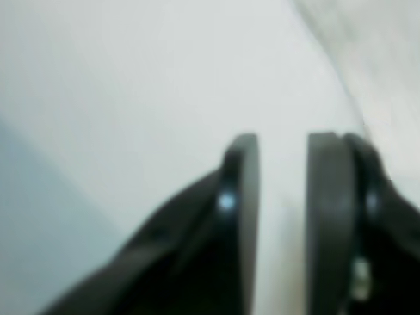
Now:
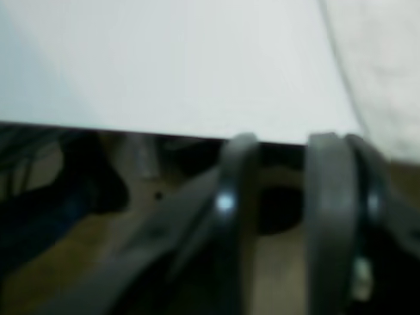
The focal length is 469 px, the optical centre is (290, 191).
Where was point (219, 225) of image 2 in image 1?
on the gripper
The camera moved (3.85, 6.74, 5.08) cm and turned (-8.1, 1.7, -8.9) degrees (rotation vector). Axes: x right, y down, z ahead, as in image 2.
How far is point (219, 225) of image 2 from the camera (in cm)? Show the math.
Match in image 1: it moves with the camera, so can't triangulate
Depth by eye ≈ 9.2 cm
